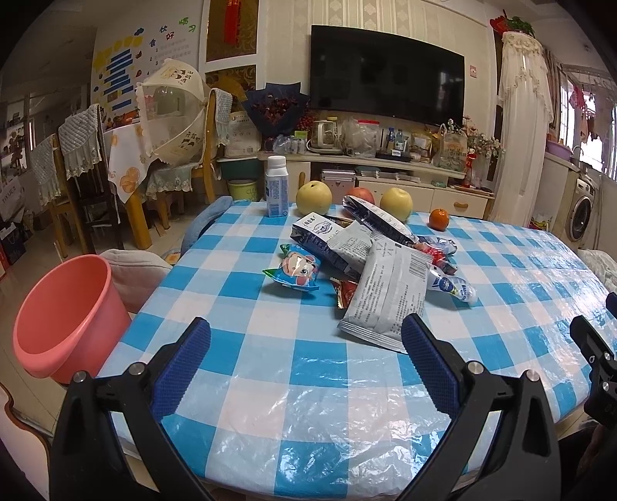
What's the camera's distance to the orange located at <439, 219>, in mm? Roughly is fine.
roughly 486 millimetres
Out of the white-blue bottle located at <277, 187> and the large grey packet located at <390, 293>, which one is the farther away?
the white-blue bottle
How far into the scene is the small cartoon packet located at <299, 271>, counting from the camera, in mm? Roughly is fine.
roughly 308 millimetres
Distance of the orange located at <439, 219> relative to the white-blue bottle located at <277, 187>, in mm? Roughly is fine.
roughly 378 millimetres
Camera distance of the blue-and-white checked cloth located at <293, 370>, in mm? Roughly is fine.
roughly 211 millimetres
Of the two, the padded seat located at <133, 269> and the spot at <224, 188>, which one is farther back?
the spot at <224, 188>
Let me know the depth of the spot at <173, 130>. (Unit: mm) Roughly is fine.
roughly 1193 millimetres
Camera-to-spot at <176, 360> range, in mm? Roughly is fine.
roughly 73 millimetres
